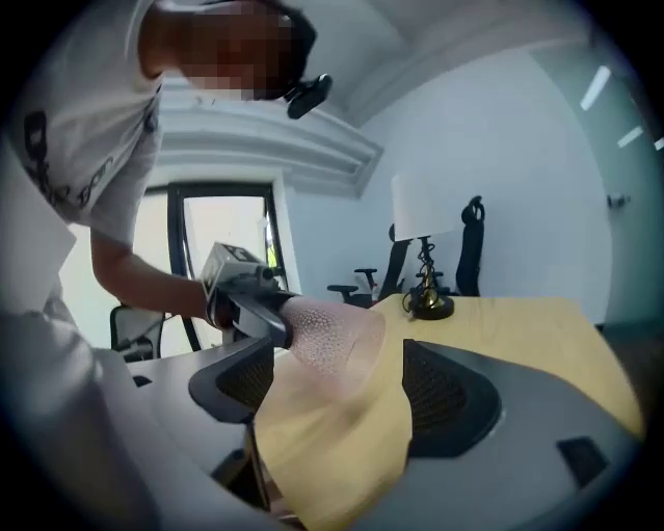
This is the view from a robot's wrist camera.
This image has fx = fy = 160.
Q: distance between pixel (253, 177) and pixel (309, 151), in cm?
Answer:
61.6cm
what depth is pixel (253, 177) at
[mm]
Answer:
1238mm
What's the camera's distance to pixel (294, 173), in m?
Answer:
1.370m
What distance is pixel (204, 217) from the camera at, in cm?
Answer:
119.3cm
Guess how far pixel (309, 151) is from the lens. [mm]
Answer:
1371mm
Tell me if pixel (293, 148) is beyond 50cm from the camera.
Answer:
yep
